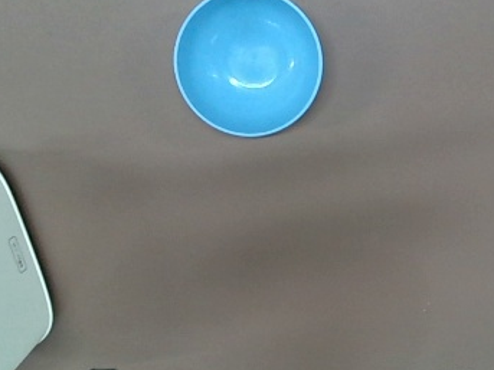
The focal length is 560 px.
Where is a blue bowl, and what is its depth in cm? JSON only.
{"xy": [248, 58], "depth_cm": 54.9}
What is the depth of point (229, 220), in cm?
60.3
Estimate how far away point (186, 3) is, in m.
0.542
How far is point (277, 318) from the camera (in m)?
0.635
